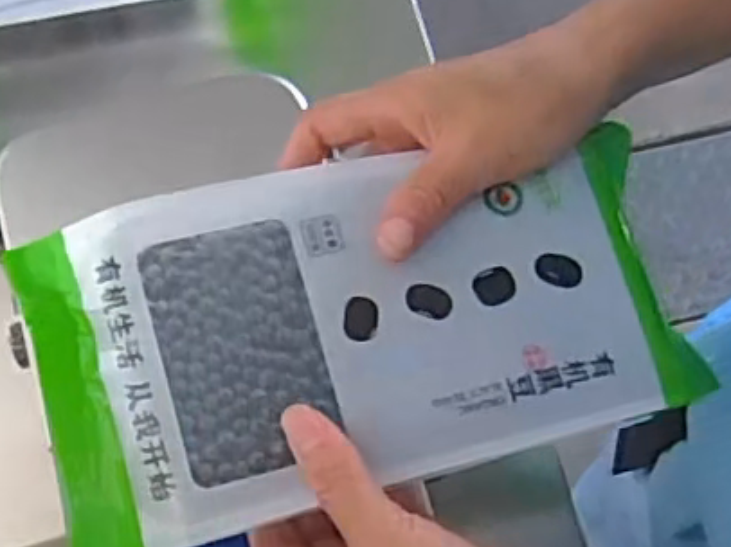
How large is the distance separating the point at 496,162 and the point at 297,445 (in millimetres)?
129

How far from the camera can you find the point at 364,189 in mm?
383

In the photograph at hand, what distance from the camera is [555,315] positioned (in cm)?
38.3

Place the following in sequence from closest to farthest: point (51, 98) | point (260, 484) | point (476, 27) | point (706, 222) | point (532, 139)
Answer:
point (260, 484), point (532, 139), point (51, 98), point (706, 222), point (476, 27)

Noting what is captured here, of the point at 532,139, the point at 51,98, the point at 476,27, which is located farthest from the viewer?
the point at 476,27

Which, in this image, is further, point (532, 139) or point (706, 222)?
point (706, 222)

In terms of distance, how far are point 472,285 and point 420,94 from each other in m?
0.075

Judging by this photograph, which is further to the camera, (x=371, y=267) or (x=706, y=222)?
(x=706, y=222)

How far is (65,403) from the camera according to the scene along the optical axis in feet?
1.148

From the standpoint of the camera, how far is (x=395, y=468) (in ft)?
1.159

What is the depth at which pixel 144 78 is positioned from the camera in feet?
2.450

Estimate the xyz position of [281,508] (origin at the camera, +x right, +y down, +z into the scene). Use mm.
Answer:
(-29, 81, 342)

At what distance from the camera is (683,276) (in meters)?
1.461

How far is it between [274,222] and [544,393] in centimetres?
11.9

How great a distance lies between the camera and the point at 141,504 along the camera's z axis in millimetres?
338

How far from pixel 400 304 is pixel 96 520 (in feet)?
0.435

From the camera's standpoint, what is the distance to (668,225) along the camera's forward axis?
4.829 feet

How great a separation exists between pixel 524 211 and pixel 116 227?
0.155m

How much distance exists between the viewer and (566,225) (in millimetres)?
395

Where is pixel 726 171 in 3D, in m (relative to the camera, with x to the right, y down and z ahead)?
(0.520, -0.146, 1.463)

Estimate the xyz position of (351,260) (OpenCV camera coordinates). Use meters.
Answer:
(-0.005, -0.005, 0.374)

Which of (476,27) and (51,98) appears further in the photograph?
(476,27)
